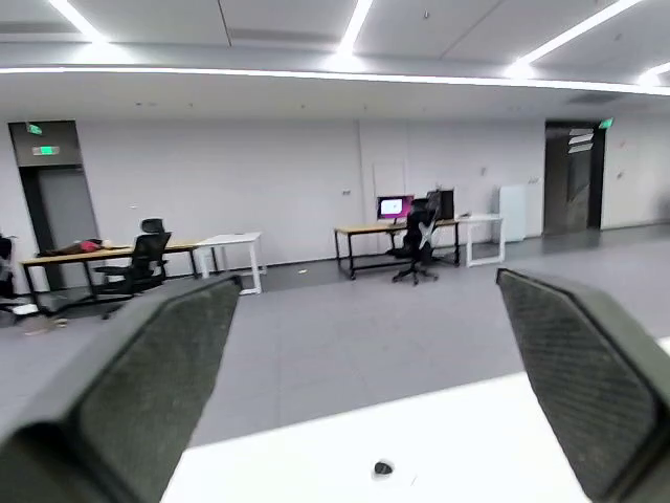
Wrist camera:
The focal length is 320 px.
- point (158, 342) range from camera: 6.3 cm
- distance from point (165, 481) to point (141, 369): 2.5 cm
- depth at point (165, 481): 6.4 cm
- point (575, 292) to point (166, 319) dist: 8.5 cm
- deeper of point (166, 319) and point (512, 304): Point (512, 304)
- point (575, 292) depth: 6.7 cm
- point (141, 369) distance from viewpoint: 5.8 cm
- point (185, 409) camera depth: 7.1 cm
